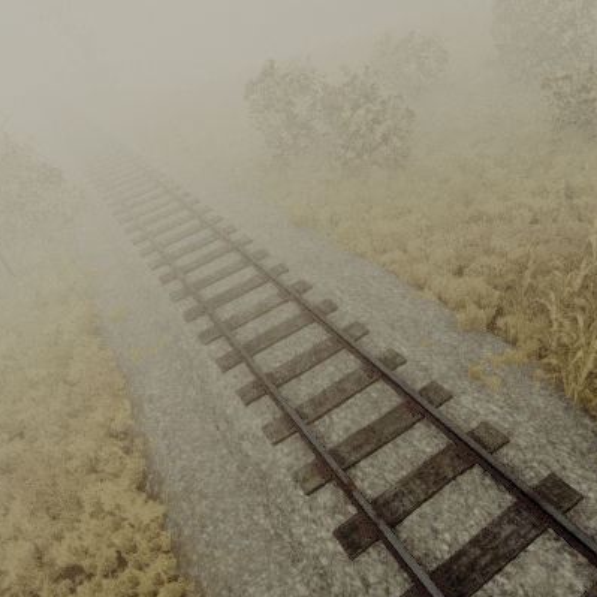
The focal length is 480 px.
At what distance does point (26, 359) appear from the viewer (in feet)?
37.4

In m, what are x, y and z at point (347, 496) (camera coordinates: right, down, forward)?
(0.63, 2.48, 5.85)

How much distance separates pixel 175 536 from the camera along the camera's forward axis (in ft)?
21.5

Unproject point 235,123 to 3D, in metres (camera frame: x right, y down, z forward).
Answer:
(-3.06, -8.70, 24.70)

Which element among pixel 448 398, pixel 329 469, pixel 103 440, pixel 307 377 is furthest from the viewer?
pixel 103 440

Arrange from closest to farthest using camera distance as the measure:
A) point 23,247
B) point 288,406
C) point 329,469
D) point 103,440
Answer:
point 329,469 < point 288,406 < point 103,440 < point 23,247

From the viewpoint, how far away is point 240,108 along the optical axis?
2586 cm

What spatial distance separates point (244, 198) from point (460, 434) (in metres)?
11.5

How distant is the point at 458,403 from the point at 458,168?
9.21 m

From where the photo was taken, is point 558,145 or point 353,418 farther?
point 558,145

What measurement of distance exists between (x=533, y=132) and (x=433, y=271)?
7.50 meters

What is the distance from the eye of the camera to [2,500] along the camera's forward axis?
7860mm

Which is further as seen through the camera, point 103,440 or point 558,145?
point 558,145

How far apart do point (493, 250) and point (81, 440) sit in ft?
29.3

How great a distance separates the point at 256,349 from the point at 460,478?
430cm

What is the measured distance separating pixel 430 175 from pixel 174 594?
462 inches

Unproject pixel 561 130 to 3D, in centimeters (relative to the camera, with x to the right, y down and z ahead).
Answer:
(759, -479, 1360)

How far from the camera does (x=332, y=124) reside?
17.0 m

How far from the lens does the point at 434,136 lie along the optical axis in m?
15.5

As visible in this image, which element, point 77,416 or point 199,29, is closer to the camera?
point 77,416

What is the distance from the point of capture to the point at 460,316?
7959mm

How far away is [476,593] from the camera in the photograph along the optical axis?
15.3 ft
